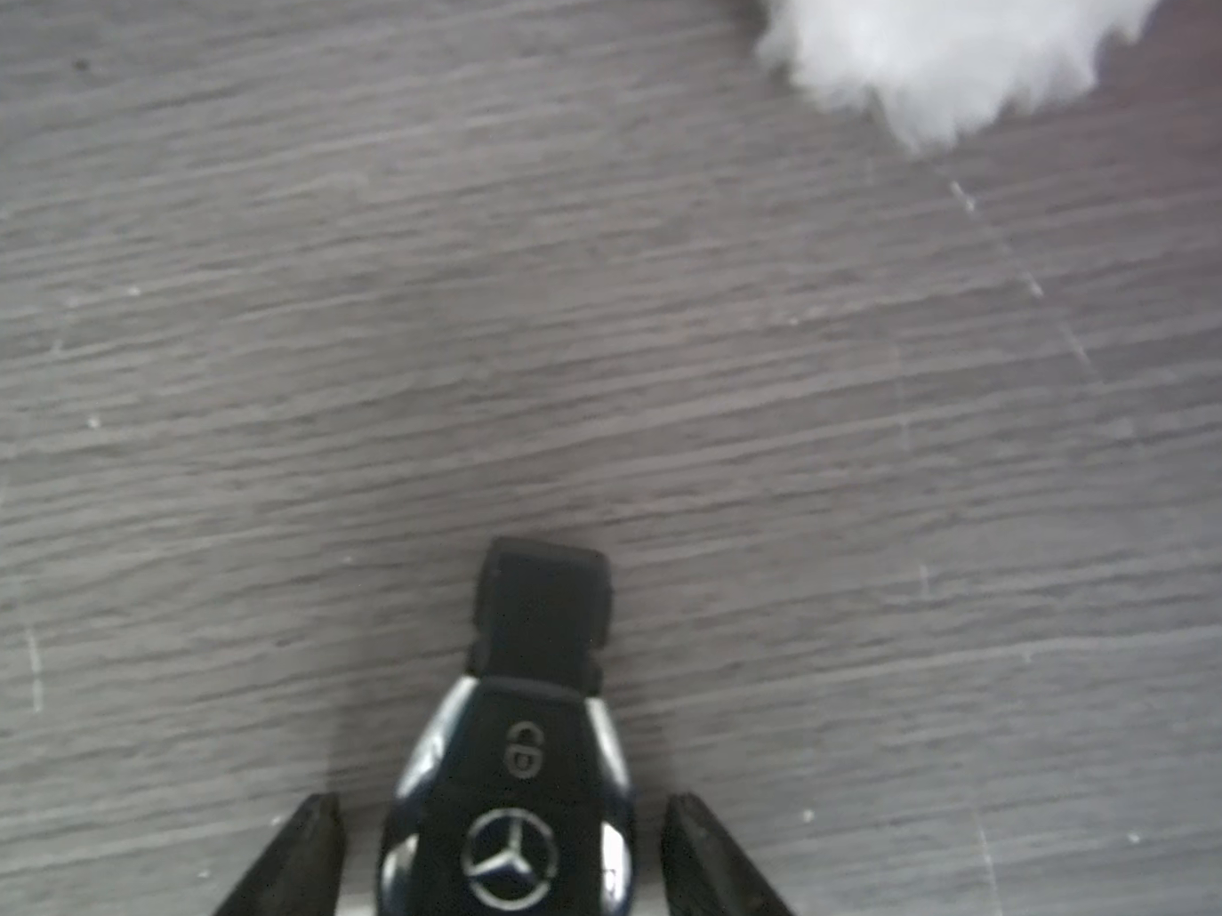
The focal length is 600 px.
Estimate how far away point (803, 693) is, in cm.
10.0
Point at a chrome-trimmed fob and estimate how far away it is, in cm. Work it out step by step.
Pixel: (508, 839)
Opposite edges: (404, 774), (627, 774)
Apparent span = 627 − 404 = 223 px
True span ≈ 3.1 cm
Distance = focal length × true span / apparent span = 600 × 3.1 / 223 = 8.3 cm
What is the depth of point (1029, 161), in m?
0.098
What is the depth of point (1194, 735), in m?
0.099
